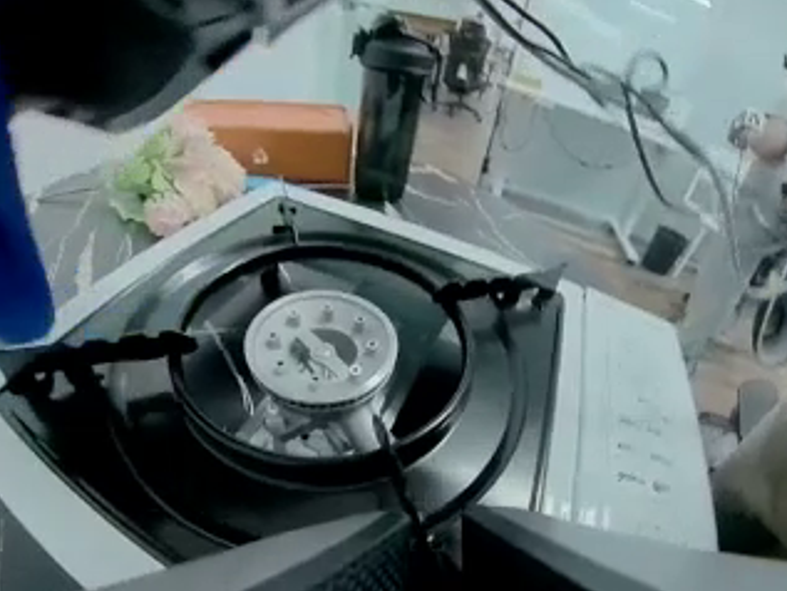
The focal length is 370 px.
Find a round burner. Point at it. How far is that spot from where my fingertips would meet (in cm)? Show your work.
Where the fingertips would meet: at (455, 490), depth ≈ 11.0 cm
Round burner: at (319, 351), depth ≈ 16.7 cm
Ahead = object depth - fingertip depth = 16.7 - 11.0 = 5.7 cm
Right of the fingertips ≈ -5.8 cm
Down from the fingertips ≈ -3.8 cm
Straight-line distance = √(ahead² + right² + down²) = √(5.7² + (-5.8)² + (-3.8)²) = 9.0 cm
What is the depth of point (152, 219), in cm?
31.3
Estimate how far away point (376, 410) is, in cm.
15.0
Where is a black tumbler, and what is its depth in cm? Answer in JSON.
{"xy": [398, 63], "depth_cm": 35.9}
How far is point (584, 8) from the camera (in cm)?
188.6
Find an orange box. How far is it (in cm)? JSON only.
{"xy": [304, 142], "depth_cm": 45.4}
